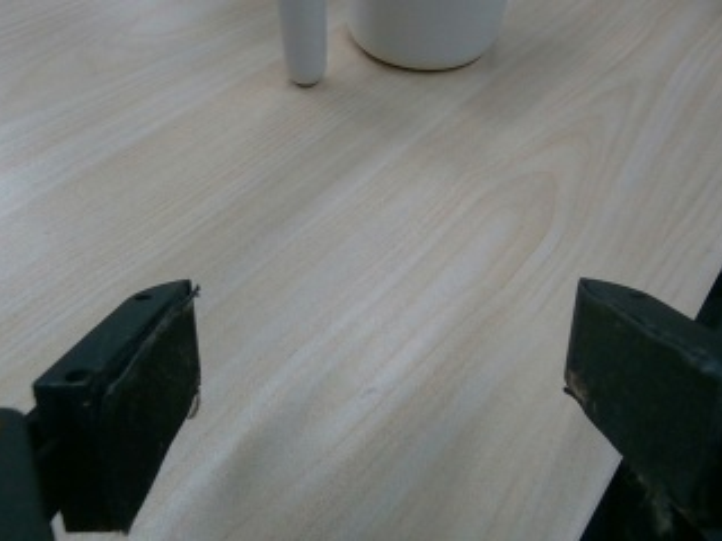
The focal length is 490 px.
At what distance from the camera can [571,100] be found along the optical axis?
21.1cm

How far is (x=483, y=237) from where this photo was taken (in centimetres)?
16.5

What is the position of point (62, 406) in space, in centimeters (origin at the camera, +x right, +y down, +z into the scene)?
(-3.8, 1.7, 6.1)

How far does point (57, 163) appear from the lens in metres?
0.178

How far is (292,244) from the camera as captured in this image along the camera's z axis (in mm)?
160

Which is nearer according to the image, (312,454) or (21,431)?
(21,431)

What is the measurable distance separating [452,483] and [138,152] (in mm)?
157

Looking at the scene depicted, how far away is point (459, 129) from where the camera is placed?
0.197 meters

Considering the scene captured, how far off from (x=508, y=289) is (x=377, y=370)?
50mm

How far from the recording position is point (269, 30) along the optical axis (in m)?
0.236

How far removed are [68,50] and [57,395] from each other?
0.727 ft

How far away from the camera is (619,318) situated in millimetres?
81

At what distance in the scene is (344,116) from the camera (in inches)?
7.86

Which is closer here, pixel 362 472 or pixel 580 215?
pixel 362 472

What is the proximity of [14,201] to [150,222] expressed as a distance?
5.0 centimetres

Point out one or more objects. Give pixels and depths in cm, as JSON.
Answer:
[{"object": "toothbrush handle", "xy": [303, 39], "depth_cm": 19.0}, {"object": "cup", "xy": [429, 32], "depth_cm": 20.1}]

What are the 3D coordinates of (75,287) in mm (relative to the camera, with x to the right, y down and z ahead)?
(-88, 5, 147)

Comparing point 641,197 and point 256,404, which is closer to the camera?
point 256,404
